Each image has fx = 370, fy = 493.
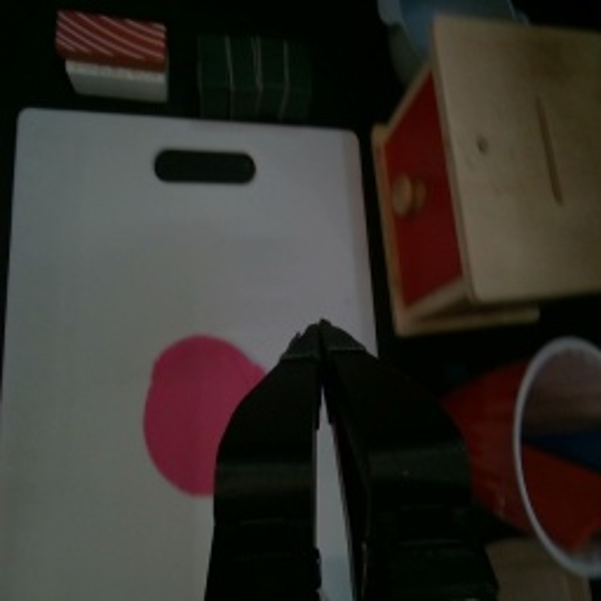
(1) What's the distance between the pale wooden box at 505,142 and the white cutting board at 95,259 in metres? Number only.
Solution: 0.299
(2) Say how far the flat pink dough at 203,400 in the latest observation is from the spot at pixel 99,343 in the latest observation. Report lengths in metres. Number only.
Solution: 0.082
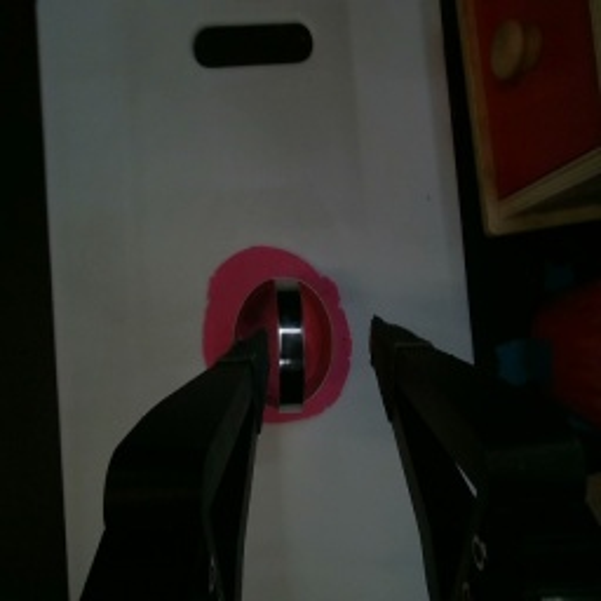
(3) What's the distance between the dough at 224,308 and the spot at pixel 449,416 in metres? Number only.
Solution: 0.186
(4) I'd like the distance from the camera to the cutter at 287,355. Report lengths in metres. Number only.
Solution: 0.186
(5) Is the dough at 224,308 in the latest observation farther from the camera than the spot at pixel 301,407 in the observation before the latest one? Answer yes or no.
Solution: Yes.
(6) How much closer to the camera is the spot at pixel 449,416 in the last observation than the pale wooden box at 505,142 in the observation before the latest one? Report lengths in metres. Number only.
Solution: 0.155
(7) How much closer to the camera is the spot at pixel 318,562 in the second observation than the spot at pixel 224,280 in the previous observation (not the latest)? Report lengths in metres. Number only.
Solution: 0.053
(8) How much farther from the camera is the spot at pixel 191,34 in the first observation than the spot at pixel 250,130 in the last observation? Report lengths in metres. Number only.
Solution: 0.068
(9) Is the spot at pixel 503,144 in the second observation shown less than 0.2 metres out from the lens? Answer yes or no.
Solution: No.
